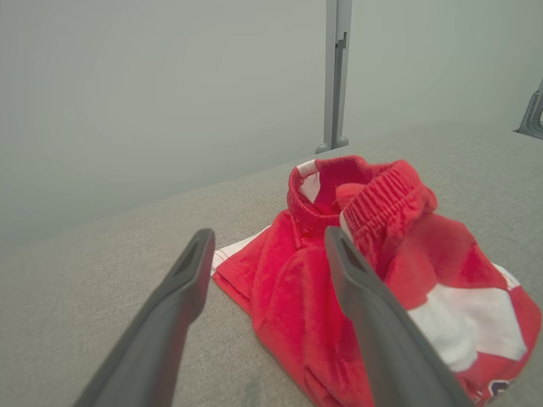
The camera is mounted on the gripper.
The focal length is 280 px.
What's the range from the camera to the point at (362, 66)?
1) 15.8 inches
2) 27.8 inches
3) 48.8 inches
2) 27.8 inches
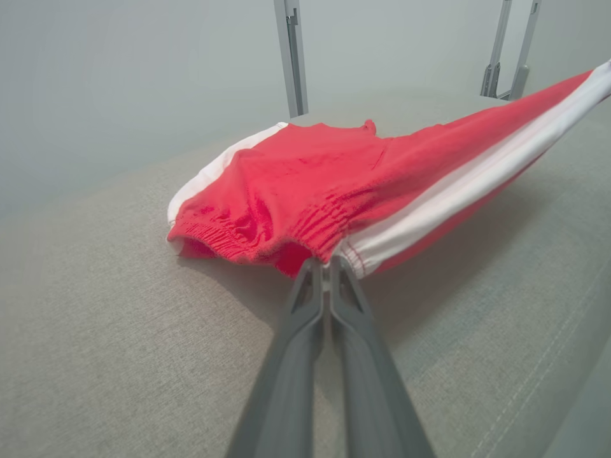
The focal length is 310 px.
What's the range from the camera to the point at (83, 268)?
1) 6.6 inches
2) 21.2 inches
3) 14.4 inches
4) 9.8 inches
4) 9.8 inches
